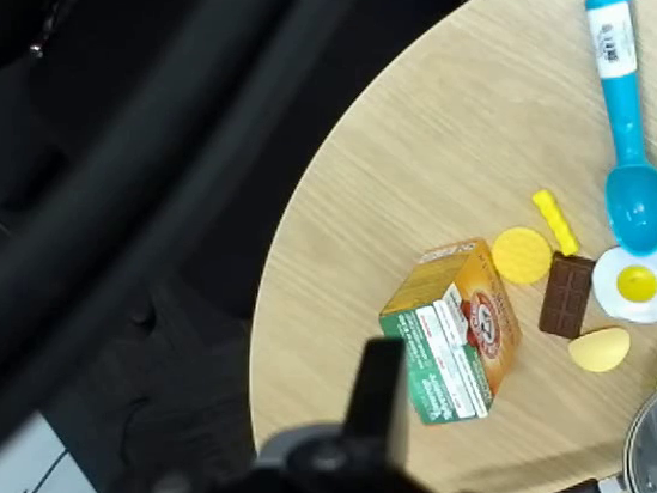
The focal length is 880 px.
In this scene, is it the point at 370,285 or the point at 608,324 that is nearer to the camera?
the point at 608,324

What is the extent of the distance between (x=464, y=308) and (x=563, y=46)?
19.4 centimetres

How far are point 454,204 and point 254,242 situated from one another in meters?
0.42

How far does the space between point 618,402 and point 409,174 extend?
0.25 metres

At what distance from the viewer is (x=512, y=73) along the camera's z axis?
2.015 ft

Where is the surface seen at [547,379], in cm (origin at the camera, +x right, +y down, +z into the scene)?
(17.8, 10.9, 69.5)

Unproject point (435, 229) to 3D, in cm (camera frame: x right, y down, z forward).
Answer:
(8.4, -1.4, 68.4)

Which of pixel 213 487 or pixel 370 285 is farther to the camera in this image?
pixel 370 285

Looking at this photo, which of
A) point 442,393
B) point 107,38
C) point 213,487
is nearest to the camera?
point 213,487

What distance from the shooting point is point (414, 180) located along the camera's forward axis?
0.68 metres

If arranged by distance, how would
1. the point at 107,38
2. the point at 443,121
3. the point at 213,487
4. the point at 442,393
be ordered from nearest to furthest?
the point at 213,487 → the point at 442,393 → the point at 443,121 → the point at 107,38

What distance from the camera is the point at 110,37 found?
102.8cm

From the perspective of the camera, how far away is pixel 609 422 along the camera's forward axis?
68.7 cm

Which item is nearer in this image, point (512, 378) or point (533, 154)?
point (533, 154)

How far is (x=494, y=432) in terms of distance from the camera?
0.73m

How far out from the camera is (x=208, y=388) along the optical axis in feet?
5.84

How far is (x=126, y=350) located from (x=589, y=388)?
4.215ft

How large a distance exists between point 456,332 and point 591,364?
0.515 ft

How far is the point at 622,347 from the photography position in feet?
2.15

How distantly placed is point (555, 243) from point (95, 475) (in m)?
1.58

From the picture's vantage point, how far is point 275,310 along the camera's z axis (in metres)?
0.77

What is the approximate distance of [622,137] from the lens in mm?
578

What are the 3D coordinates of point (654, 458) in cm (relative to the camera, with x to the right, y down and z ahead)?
(24.6, 16.2, 63.4)
